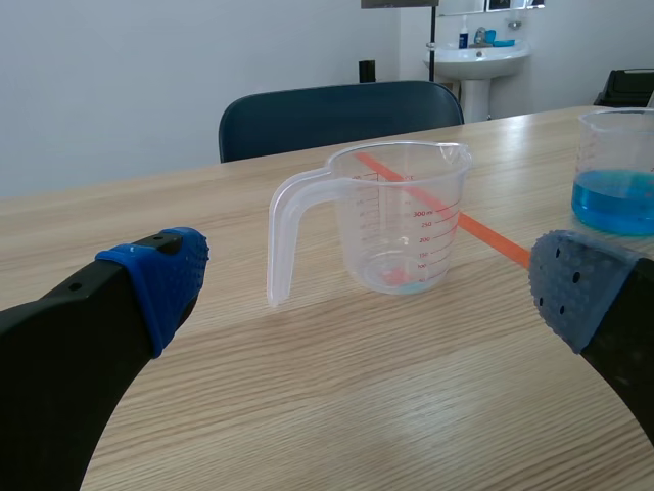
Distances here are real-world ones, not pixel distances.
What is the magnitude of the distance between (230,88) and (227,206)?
1601 millimetres

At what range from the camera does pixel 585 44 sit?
2122 millimetres

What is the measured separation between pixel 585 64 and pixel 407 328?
101.08 inches

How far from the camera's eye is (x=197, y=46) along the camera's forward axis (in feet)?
5.607

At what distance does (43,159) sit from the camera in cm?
156.5

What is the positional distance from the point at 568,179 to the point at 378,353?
0.354 meters

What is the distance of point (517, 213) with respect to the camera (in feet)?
1.250

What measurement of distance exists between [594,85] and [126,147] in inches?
95.40

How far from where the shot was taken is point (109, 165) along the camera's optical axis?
1.694 m

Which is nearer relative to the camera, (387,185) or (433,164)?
(387,185)

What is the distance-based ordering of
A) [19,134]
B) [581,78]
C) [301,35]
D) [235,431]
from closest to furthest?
[235,431] → [19,134] → [301,35] → [581,78]

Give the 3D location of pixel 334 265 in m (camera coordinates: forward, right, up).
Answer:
(0.322, 0.003, -0.010)

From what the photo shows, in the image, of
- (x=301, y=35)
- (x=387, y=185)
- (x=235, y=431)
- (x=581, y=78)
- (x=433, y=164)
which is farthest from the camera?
(x=581, y=78)

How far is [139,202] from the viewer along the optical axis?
1.578 feet

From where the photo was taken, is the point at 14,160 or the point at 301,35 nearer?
the point at 14,160

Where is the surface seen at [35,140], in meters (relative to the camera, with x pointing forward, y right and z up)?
(1.530, -1.136, 0.432)

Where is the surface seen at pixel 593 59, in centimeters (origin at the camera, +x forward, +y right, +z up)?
(214.1, 141.5, 104.0)

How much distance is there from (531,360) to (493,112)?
260.3cm

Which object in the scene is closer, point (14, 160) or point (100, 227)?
point (100, 227)

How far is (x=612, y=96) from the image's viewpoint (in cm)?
209.4

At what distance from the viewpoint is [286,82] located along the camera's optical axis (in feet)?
6.525

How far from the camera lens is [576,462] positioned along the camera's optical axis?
16.6 cm

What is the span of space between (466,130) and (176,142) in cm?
148.4
